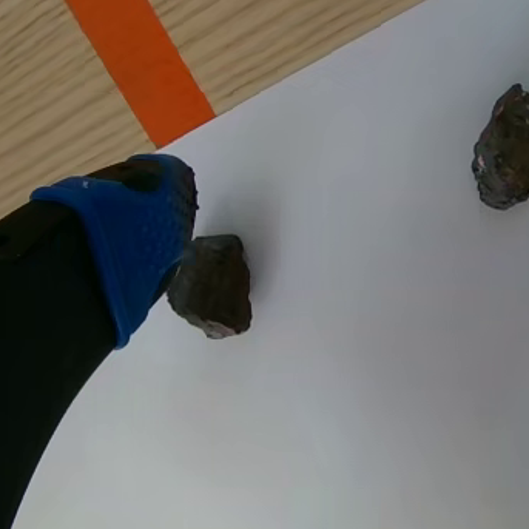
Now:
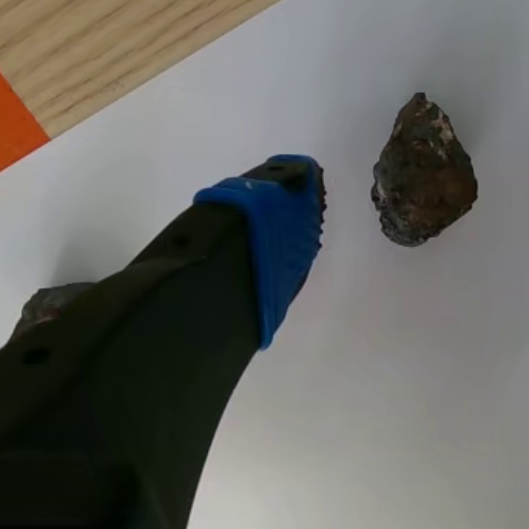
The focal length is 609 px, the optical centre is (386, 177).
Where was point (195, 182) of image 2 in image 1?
[327, 154]
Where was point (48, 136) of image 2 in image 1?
[215, 113]
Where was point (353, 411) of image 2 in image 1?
[441, 357]
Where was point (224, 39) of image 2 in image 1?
[361, 40]
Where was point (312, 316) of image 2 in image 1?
[413, 272]
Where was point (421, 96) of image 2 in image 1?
[518, 86]
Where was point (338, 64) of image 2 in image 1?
[449, 61]
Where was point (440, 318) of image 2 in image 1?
[520, 278]
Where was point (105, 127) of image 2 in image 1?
[261, 107]
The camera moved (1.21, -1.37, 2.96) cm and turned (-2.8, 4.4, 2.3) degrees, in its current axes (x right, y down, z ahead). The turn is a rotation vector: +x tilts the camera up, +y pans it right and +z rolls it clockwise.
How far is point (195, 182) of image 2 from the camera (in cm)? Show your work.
In image 1: (327, 154)
Lens distortion: small
Without the rotation = (327, 154) rotated by (2.8, -4.4, -2.3) degrees = (278, 127)
Disparity in x = 278 - 195 = 83 px
Pixels from centre = 278 - 386 = -108 px
Depth = (focal length · move right - pixels from centre · move ahead) / disparity = (609 · 1.21 - (-108) · 2.96) / 83 = (736.89 - (-319.68)) / 83 = 1056.57 / 83 = 12.7 cm
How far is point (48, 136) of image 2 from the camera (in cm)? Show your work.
In image 1: (215, 113)
Lens distortion: small
Without the rotation = (215, 113) rotated by (2.8, -4.4, -2.3) degrees = (159, 89)
Disparity in x = 159 - 48 = 111 px
Pixels from centre = 159 - 386 = -227 px
Depth = (focal length · move right - pixels from centre · move ahead) / disparity = (609 · 1.21 - (-227) · 2.96) / 111 = (736.89 - (-671.92)) / 111 = 1408.81 / 111 = 12.7 cm
